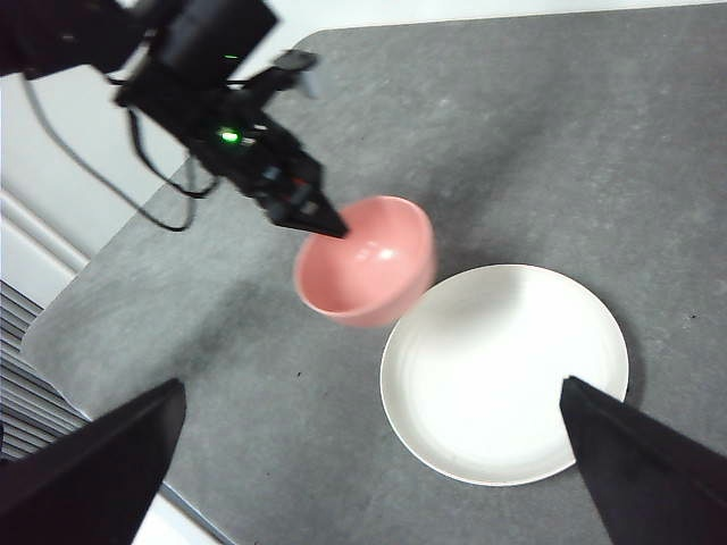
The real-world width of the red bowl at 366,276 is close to 12.8 centimetres.
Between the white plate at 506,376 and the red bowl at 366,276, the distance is 15.9 centimetres.
